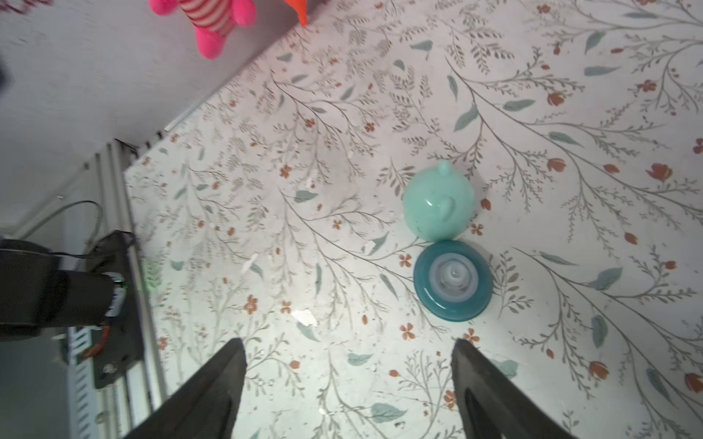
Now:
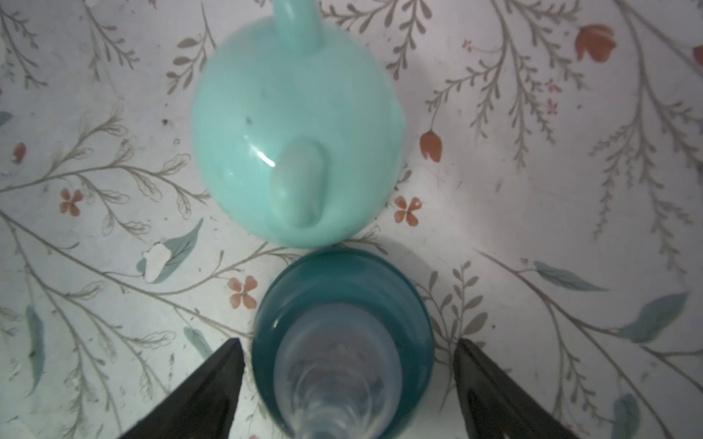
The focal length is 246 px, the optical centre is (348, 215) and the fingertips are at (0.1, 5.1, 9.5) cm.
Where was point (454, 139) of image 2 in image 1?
[496, 201]
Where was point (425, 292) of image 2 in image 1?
[487, 263]
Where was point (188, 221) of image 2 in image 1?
[382, 232]
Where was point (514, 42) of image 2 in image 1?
[519, 165]
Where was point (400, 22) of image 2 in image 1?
[469, 159]
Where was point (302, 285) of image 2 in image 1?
[436, 249]
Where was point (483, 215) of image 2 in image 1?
[512, 231]
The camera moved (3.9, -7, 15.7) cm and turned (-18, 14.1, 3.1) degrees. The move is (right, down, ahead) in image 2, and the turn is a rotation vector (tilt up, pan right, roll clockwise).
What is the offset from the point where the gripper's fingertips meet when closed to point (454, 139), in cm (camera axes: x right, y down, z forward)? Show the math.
In image 1: (496, 201)
Lens distortion: small
Without the rotation = (496, 201) rotated by (18, -14.1, -3.1) degrees = (427, 119)
Parallax in x = 427 - 454 = -27 px
Pixels from centre = 427 - 348 = 79 px
Depth = (focal length * move right - pixels from centre * move ahead) / parallax = (246 * 3.9 - 79 * 15.7) / (-27) = (959.4 - 1240.3) / (-27) = -280.9 / (-27) = 10.4 cm
Right of the camera ~ 4.5 cm
Down from the camera ~ -3.0 cm
From the fingertips = (right, down, depth) - fingertips = (4.5, -3.0, 10.4) - (0.1, 5.1, 9.5) = (4.4, -8.1, 0.9) cm
Would closing now pinch that exact spot? no
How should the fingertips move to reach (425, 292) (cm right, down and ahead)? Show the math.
In image 1: (487, 263)
Lens distortion: small
Without the rotation = (487, 263) rotated by (18, -14.1, -3.1) degrees = (415, 179)
Parallax in y = 179 - 292 = -113 px
Pixels from centre = 179 - 215 = -36 px
Depth = (focal length * move down - pixels from centre * move ahead) / parallax = (246 * (-7) - (-36) * 15.7) / (-113) = (-1722 - (-565.2)) / (-113) = -1156.8 / (-113) = 10.2 cm
Right of the camera ~ 3.2 cm
Down from the camera ~ 3.0 cm
From the fingertips = (right, down, depth) - fingertips = (3.2, 3.0, 10.2) - (0.1, 5.1, 9.5) = (3.1, -2.1, 0.7) cm
Would closing now pinch that exact spot? no
